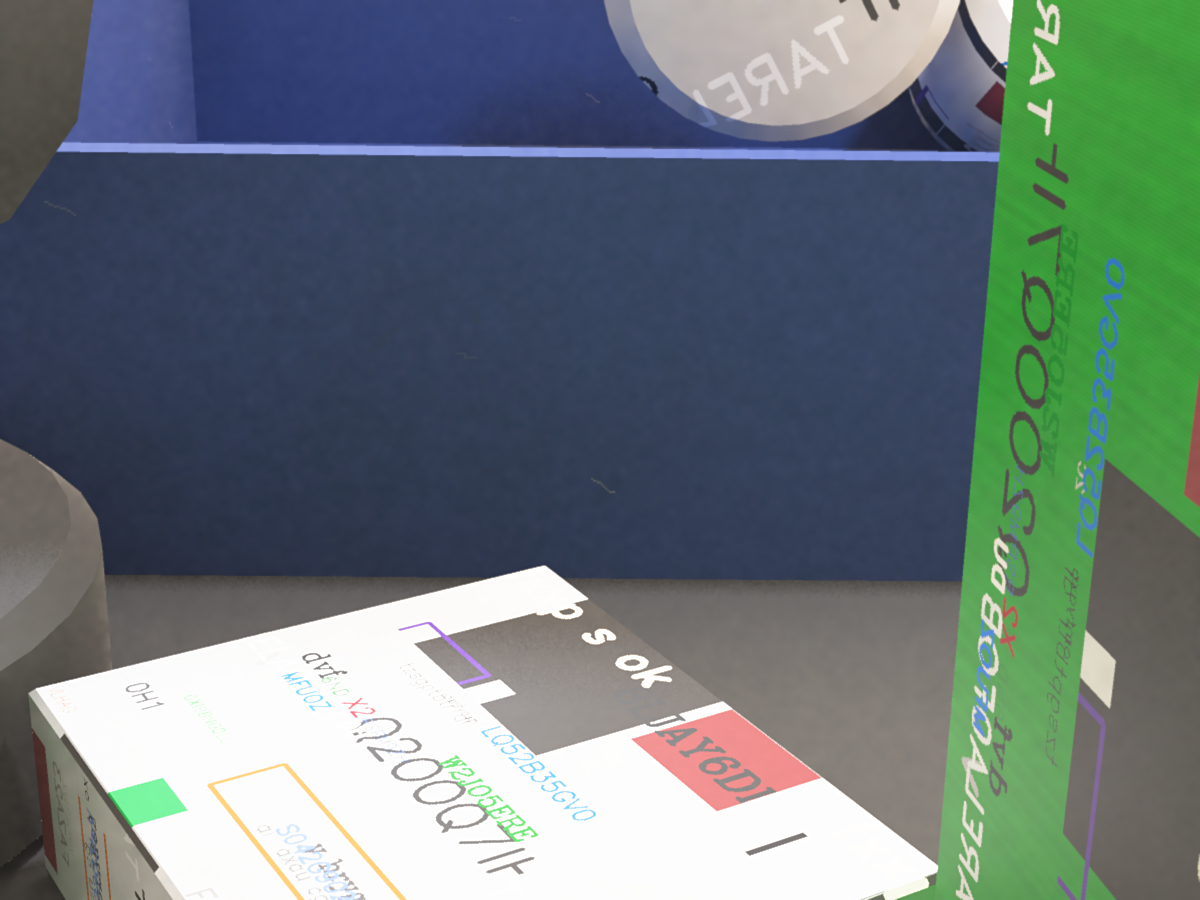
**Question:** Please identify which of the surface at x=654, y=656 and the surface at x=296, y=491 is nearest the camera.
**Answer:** The surface at x=654, y=656

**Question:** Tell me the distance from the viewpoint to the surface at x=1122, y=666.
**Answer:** 7 inches

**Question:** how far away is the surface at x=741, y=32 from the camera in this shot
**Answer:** 19 inches

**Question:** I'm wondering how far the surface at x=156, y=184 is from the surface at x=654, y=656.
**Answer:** 5 inches

